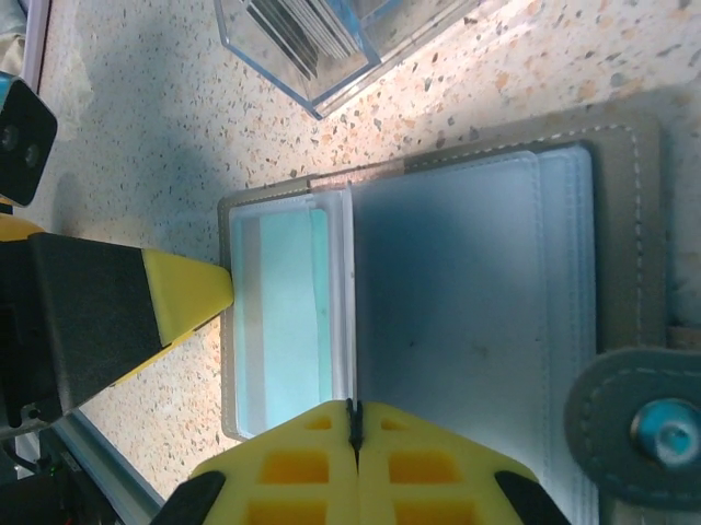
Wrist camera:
> If you measured straight from pixel (667, 334) to pixel (130, 210) with a ruler, what would you get? Answer in a sentence.
It comes to 28.1cm.
> If you measured straight from pixel (409, 141) to pixel (520, 444) with a ruler, what would you get? Answer in a sentence.
It comes to 8.5cm.
> If you measured straight from pixel (127, 59) to pixel (651, 277) with a ruler, what would you get? Answer in a sentence.
It comes to 29.6cm.
> Along the viewing direction, how far away is pixel (651, 277)? Answer in a sentence.
It's 8.6cm away.
> For pixel (127, 59) and pixel (409, 141), whose distance to the camera is larger? Tell me briefly.
Pixel (127, 59), by depth.
> Compute the depth of pixel (130, 210) in camera coordinates. Tell me briefly.
Maybe 27.2cm.
